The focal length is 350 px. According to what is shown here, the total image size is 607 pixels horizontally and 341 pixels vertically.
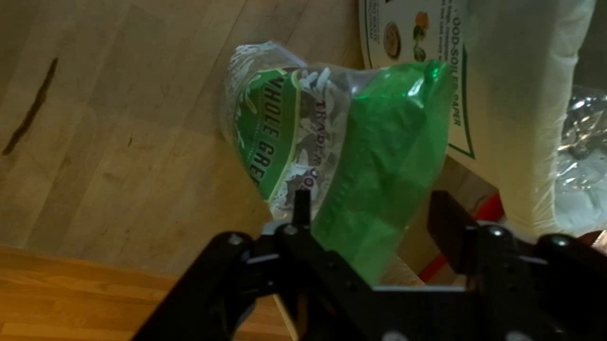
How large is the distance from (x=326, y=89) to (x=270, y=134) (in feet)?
0.16

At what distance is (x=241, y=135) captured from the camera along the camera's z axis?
0.21 meters

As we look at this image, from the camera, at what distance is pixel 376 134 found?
0.14m

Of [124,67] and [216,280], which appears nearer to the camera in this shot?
[216,280]

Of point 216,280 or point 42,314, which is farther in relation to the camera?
point 42,314

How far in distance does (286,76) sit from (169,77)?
0.14 m

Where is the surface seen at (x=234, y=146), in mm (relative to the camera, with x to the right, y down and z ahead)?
(-47, -17, 230)

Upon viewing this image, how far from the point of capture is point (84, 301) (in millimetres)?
1340

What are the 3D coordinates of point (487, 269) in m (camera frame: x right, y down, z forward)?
(0.049, 0.027, 0.095)

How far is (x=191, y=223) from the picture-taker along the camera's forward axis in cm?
34.5

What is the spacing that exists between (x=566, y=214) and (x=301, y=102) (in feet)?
0.59

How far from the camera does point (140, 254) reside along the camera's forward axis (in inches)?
13.28

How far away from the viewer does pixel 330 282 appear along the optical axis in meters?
0.09

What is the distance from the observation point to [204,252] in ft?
0.36

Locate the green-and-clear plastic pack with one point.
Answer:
(332, 156)

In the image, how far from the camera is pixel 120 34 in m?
0.26

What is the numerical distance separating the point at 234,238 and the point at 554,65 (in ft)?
0.49

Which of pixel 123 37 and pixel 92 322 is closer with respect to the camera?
pixel 123 37
